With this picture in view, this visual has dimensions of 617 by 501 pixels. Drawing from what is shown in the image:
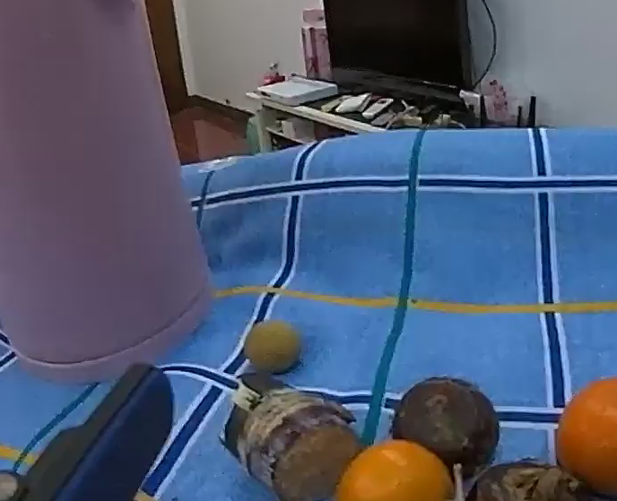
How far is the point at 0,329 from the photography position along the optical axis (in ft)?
1.05

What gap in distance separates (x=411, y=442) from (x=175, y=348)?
0.16m

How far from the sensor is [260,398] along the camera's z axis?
19.9 cm

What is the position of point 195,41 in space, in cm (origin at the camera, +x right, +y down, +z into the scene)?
(-92.0, -158.5, 397.8)

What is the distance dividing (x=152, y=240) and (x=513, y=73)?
1.61 m

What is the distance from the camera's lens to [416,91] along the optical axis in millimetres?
1781

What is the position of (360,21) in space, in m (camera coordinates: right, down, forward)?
(0.177, -0.868, 1.948)

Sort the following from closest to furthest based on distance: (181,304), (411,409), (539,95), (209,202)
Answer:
(411,409)
(181,304)
(209,202)
(539,95)

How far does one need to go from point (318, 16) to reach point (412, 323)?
2.25 m

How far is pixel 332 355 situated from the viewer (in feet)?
0.87

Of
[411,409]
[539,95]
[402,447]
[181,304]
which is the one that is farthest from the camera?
[539,95]

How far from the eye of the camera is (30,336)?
0.27 m

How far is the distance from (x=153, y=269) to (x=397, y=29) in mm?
1743

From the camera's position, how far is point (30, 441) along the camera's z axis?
232 millimetres

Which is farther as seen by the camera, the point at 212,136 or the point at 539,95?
the point at 212,136

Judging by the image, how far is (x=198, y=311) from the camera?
311mm

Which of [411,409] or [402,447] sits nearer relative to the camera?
[402,447]

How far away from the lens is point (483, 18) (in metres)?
1.61

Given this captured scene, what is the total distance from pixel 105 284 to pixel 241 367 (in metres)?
0.08

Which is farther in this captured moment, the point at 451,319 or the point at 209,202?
the point at 209,202

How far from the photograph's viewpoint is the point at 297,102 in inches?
84.42

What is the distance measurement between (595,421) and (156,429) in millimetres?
141

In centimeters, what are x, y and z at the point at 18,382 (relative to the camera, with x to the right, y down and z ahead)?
(-16.9, 7.7, 27.9)
